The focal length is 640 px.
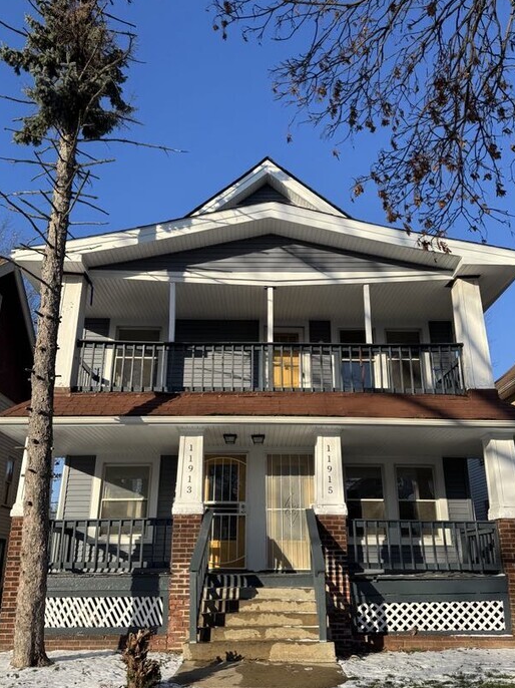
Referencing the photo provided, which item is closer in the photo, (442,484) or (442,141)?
(442,141)

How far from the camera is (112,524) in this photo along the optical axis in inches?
444

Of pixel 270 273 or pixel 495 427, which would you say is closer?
pixel 495 427

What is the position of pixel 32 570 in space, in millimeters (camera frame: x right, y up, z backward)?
(-2812, -2826, -7922)

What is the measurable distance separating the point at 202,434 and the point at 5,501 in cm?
1243

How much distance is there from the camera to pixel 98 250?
11.8 metres

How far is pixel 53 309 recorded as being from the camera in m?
8.90

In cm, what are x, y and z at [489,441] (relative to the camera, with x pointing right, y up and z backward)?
(387, -163, -1055)

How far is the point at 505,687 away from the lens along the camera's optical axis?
21.9 feet

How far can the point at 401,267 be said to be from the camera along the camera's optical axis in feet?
40.6

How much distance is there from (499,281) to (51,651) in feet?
33.0

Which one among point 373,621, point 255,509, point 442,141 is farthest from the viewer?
point 255,509

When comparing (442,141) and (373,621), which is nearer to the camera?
(442,141)

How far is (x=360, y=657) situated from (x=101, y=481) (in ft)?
19.7

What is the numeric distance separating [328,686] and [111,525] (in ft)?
17.5

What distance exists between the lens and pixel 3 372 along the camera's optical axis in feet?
65.6

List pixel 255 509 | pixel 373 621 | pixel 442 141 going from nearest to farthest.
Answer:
pixel 442 141, pixel 373 621, pixel 255 509

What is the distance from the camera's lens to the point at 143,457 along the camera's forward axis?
12.5 metres

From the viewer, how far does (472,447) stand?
11686 mm

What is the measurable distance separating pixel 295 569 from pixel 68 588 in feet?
13.1

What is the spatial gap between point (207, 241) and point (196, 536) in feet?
18.7

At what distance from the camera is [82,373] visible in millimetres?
12080

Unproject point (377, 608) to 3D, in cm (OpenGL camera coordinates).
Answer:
(182, -401, -959)
